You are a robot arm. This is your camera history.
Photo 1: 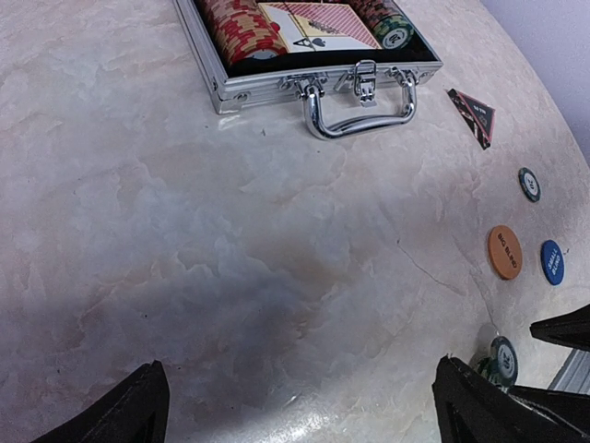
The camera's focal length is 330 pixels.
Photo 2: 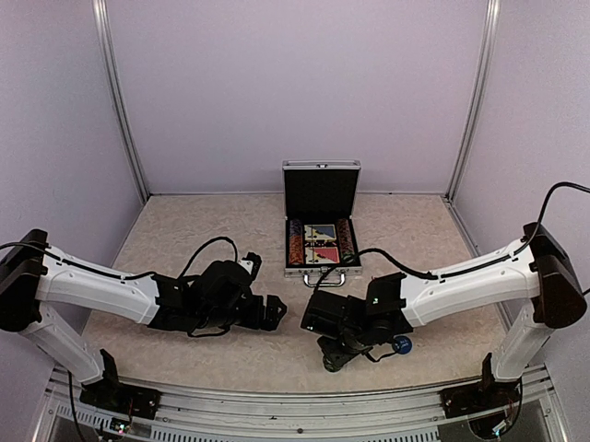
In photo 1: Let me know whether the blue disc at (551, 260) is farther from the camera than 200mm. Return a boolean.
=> true
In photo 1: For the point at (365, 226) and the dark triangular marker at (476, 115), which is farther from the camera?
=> dark triangular marker at (476, 115)
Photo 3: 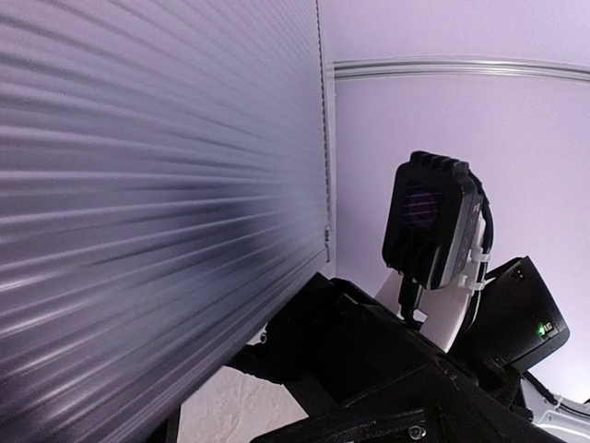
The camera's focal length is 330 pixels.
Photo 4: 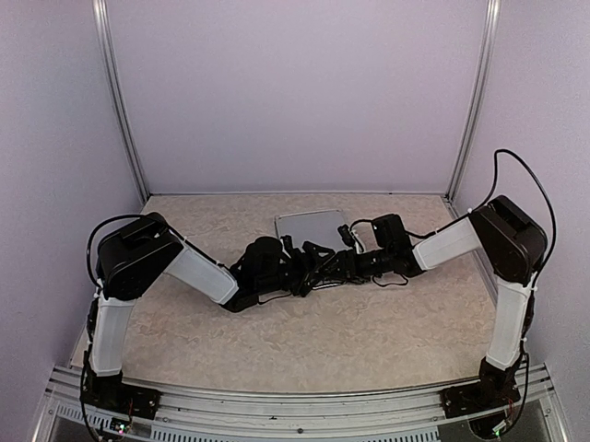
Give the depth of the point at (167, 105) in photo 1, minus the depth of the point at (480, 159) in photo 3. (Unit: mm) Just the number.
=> -378
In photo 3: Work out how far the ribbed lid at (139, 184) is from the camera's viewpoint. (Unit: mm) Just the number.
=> 77
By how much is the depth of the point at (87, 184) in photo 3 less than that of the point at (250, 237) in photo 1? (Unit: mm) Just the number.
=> 117
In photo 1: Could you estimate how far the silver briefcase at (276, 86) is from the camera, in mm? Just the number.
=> 195
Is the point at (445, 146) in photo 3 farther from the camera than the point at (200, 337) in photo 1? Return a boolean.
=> true
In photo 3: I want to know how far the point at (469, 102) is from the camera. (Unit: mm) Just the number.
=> 578
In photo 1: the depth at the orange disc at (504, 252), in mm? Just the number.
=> 241
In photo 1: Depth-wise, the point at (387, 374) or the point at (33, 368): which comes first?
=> point at (33, 368)
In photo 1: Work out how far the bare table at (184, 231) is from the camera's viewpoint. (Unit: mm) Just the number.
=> 170
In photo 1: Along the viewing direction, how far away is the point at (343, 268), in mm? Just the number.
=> 193
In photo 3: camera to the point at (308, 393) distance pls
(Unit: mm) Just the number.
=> 152
